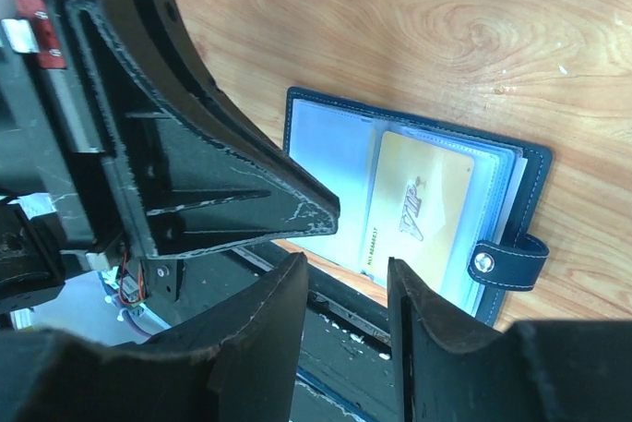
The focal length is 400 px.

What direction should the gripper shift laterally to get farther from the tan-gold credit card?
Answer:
left
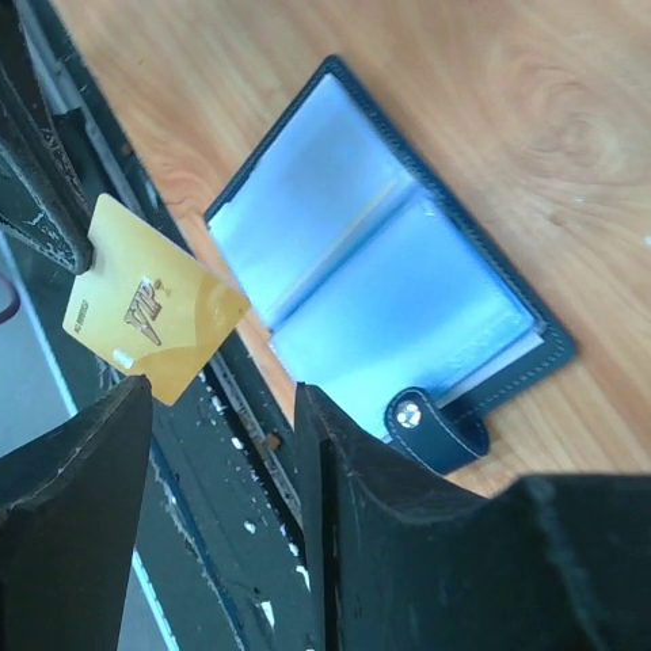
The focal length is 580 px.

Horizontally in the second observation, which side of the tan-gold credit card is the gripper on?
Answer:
right
